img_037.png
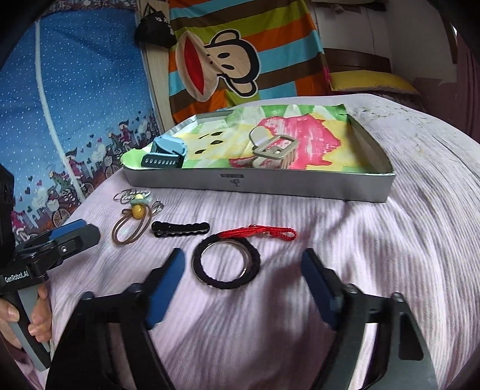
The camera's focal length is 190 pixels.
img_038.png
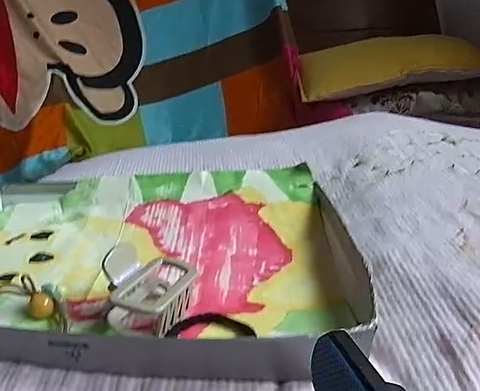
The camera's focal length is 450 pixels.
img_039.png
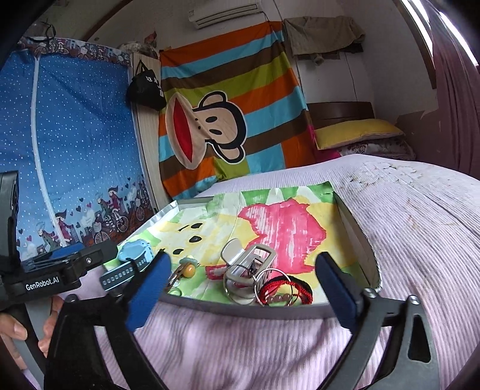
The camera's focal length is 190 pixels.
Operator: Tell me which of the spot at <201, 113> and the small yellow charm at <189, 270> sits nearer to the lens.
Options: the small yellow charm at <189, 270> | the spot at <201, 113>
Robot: the small yellow charm at <189, 270>
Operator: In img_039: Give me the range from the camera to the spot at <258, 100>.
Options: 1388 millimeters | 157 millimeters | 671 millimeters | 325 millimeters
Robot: 1388 millimeters
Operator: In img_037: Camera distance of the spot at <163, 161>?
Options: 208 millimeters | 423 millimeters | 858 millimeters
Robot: 208 millimeters
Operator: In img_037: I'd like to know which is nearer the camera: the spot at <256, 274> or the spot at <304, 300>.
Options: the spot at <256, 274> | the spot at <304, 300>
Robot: the spot at <304, 300>
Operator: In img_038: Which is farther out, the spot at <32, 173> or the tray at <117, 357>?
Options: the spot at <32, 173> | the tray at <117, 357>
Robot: the spot at <32, 173>
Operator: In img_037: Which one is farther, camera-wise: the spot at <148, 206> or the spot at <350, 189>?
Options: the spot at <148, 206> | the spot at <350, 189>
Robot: the spot at <148, 206>
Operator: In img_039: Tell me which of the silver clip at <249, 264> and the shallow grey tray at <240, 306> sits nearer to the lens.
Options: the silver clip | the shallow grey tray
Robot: the shallow grey tray
